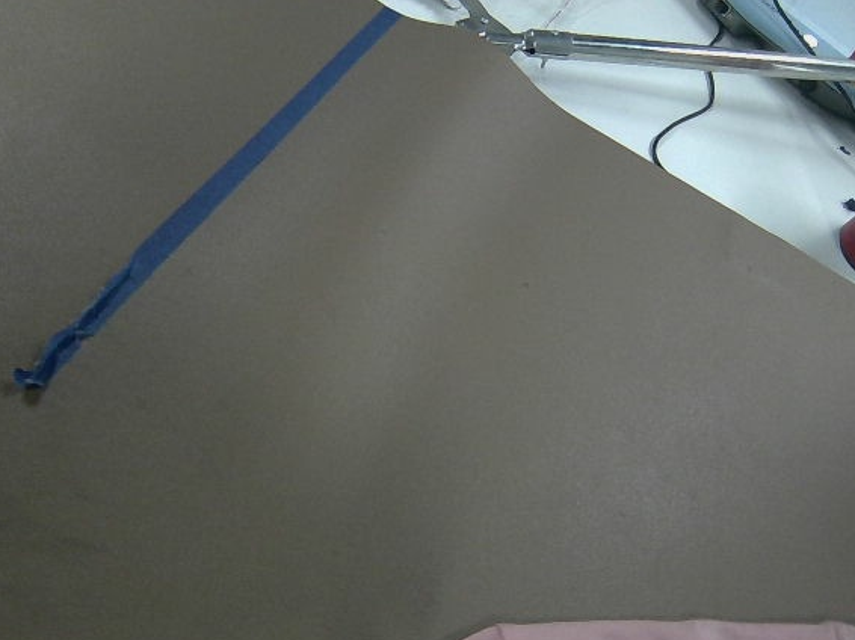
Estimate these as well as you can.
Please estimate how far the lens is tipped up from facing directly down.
37°
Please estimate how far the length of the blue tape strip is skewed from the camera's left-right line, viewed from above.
65°
